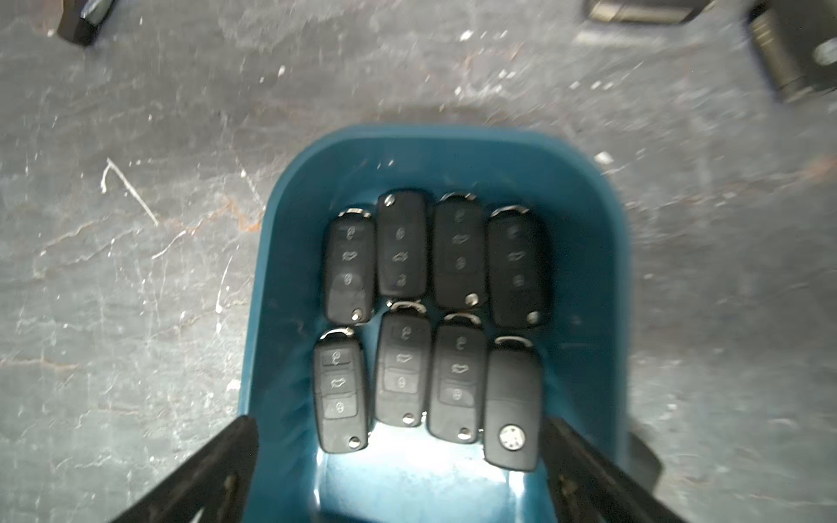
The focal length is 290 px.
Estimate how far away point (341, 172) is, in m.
0.167
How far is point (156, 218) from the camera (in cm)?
22.3
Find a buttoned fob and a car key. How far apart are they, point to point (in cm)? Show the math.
Buttoned fob: at (350, 244), depth ≈ 18.3 cm
Car key: at (515, 375), depth ≈ 16.7 cm
Difference across the image ≈ 12.0 cm
Depth difference = 18.3 − 16.7 = 1.6 cm
Distance = √(difference across the image² + depth difference²) = √(12.0² + 1.6²) = 12.1 cm
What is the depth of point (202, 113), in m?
0.224
